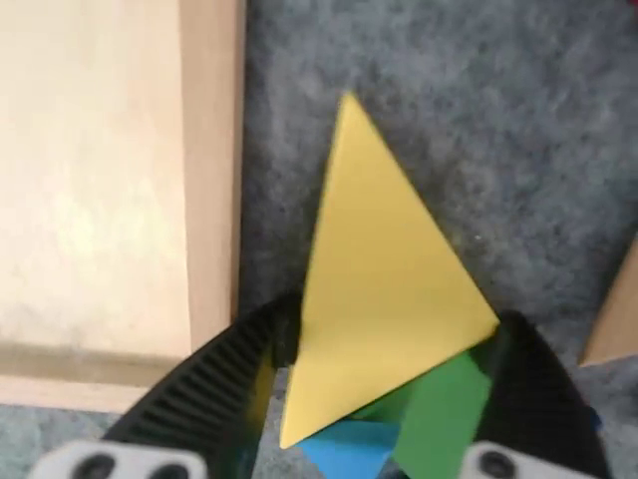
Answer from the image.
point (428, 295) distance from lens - 109 millimeters
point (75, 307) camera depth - 120 millimeters
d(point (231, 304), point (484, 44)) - 81 millimeters
